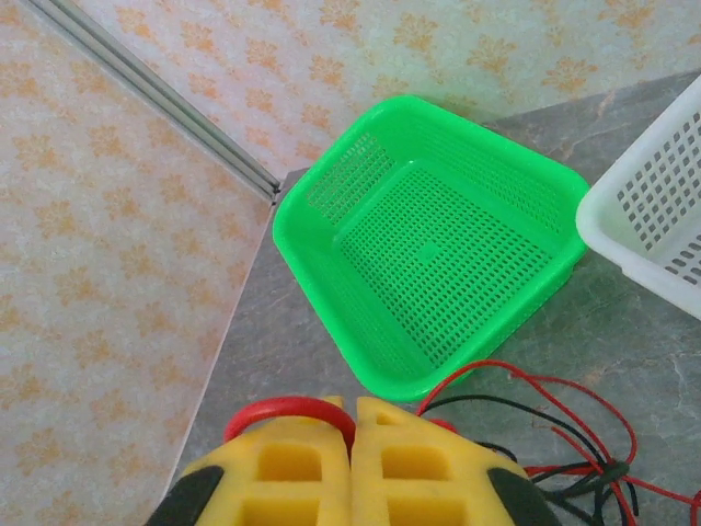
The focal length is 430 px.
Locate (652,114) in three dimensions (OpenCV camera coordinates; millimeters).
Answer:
(322, -157, 460)

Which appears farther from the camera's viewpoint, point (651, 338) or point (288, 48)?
point (288, 48)

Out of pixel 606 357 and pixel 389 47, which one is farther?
pixel 389 47

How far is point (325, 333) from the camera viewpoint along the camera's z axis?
0.58 meters

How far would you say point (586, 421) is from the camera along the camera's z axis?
0.36 metres

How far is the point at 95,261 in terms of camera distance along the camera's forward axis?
24.74 inches

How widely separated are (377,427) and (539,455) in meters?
0.36

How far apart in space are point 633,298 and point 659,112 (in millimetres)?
220

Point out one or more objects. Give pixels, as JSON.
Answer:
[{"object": "red cable", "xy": [287, 411]}]

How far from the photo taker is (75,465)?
0.59 metres

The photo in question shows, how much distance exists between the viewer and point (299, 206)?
0.61 meters

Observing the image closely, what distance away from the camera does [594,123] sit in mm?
496

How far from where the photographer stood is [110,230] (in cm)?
64.8

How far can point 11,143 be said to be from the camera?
55.6 cm

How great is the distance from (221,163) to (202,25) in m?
0.27

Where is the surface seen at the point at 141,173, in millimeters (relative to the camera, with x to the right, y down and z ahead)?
(-346, -139, 690)

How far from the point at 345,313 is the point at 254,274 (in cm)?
31.4

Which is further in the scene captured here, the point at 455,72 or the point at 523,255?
the point at 455,72
